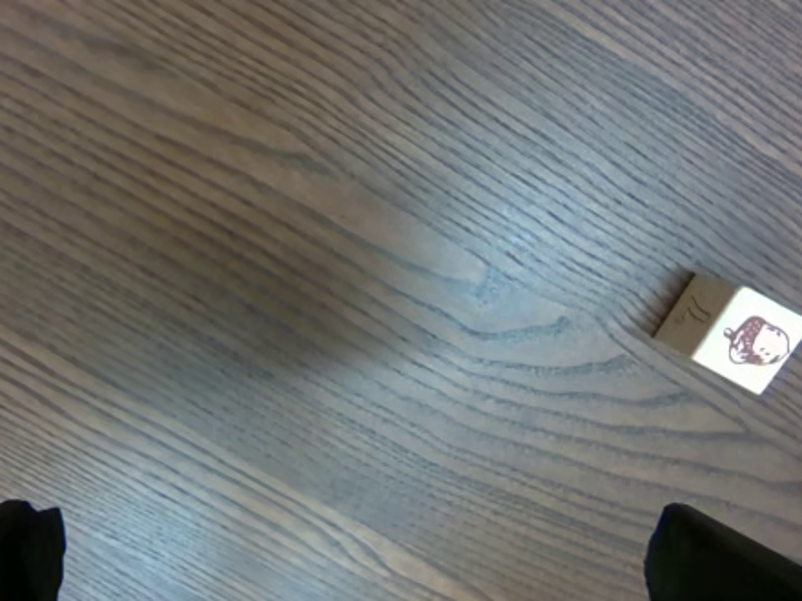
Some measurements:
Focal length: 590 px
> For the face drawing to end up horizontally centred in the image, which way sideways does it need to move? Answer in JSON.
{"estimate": "left"}
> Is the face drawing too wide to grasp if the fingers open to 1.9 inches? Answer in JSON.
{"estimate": false}
